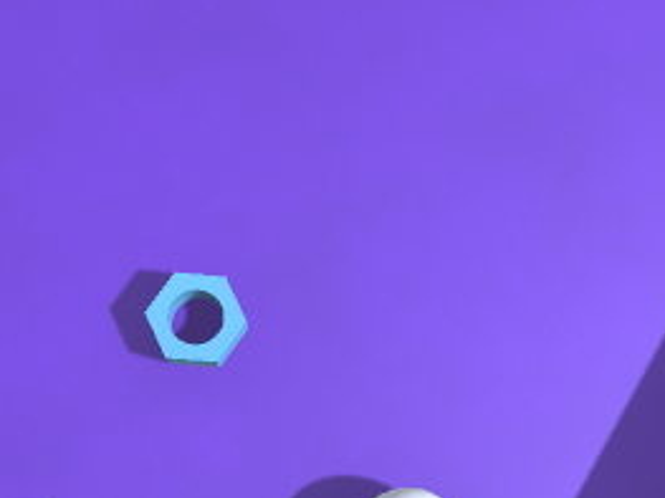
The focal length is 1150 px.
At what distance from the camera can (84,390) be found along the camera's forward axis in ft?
0.72

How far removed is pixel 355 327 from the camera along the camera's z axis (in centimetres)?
22.5

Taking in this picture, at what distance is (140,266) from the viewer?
0.743 ft

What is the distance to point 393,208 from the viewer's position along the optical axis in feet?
0.76

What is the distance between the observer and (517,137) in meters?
0.23
